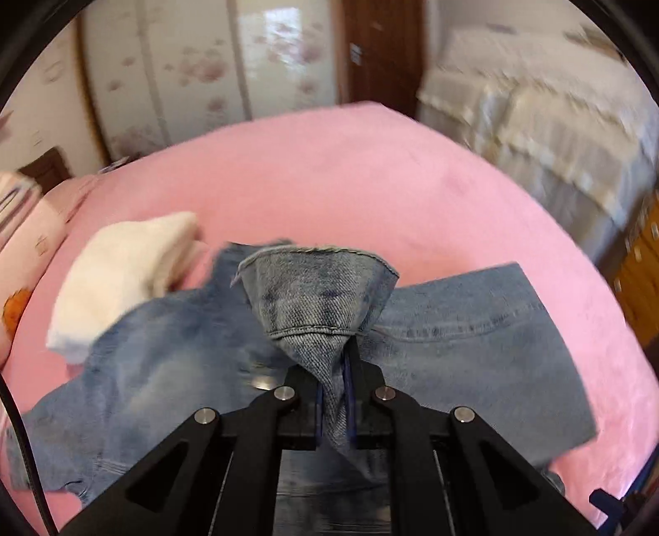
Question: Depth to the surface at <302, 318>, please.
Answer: Depth: 106 millimeters.

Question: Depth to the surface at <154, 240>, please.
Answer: Depth: 329 millimeters.

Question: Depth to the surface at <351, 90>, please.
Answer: Depth: 2178 millimeters.

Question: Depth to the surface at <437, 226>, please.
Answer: Depth: 395 millimeters.

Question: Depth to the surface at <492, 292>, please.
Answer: Depth: 283 millimeters.

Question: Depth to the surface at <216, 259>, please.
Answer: Depth: 307 millimeters.

